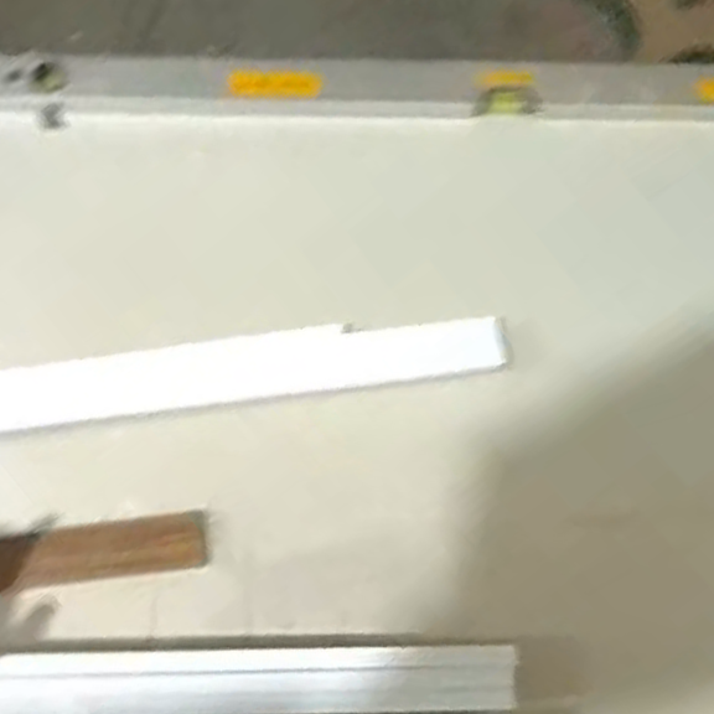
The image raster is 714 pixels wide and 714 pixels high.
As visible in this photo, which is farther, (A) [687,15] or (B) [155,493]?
(A) [687,15]

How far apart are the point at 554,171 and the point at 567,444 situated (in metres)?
0.261

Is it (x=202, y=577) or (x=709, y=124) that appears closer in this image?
(x=202, y=577)

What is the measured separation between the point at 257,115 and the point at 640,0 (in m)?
1.370

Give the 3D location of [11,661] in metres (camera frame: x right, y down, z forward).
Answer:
(-0.257, 0.226, 0.661)

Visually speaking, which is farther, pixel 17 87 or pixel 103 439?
pixel 17 87

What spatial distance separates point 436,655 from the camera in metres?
0.691

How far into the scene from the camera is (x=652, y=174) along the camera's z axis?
870mm

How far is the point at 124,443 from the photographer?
2.488ft

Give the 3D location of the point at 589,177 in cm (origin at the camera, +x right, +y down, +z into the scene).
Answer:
(22.2, -17.0, 88.1)

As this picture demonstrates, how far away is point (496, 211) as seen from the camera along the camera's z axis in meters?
0.887

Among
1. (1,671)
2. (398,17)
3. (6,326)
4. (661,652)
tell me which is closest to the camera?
(1,671)

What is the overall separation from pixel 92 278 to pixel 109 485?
0.717 ft

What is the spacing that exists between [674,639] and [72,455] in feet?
1.706

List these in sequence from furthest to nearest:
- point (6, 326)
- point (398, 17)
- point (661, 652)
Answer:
point (398, 17) > point (6, 326) > point (661, 652)

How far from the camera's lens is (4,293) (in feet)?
2.762

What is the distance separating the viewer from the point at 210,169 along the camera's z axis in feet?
2.857

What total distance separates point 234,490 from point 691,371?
0.430 metres

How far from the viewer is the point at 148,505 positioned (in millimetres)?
753

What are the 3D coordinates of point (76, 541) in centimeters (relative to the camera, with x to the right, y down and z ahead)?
(-23.2, 15.2, 73.9)

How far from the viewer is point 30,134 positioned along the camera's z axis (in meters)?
0.853

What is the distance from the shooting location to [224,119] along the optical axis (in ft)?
2.840

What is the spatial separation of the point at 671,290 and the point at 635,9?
1.294 metres
